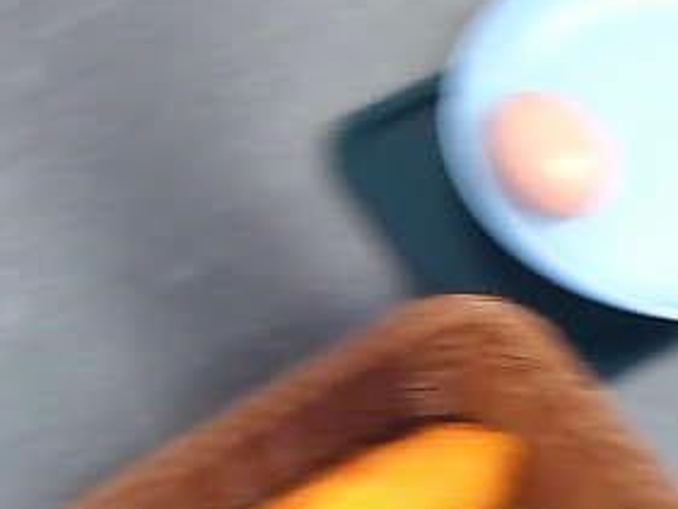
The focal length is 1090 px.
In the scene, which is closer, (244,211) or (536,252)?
(536,252)

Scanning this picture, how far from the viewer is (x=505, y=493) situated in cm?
39.0

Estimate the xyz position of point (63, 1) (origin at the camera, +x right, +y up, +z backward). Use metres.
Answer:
(-0.136, 0.126, -0.567)

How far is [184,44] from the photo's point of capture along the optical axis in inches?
21.39

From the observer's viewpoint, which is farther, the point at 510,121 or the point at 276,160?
the point at 276,160

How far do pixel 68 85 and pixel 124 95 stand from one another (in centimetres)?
2.8

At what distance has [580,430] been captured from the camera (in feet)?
1.167

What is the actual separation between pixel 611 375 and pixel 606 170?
84mm

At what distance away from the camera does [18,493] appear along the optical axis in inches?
17.04

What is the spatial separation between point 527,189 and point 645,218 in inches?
2.27

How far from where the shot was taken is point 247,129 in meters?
0.513

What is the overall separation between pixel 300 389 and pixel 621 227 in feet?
0.550

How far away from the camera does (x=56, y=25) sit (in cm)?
55.9

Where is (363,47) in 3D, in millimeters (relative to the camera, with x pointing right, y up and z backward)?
(12, 100, -531)

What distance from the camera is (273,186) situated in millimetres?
494

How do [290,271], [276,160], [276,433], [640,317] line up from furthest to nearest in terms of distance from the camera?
1. [276,160]
2. [290,271]
3. [640,317]
4. [276,433]

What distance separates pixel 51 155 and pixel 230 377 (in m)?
0.146

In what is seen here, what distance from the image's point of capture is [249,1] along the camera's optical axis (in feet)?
1.819

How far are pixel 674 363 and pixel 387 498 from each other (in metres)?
0.143

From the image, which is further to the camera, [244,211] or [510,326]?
[244,211]

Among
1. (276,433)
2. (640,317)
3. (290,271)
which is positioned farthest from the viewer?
(290,271)

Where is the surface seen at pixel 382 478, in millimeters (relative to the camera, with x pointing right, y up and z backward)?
(14, -74, -359)

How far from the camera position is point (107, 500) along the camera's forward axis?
357 mm
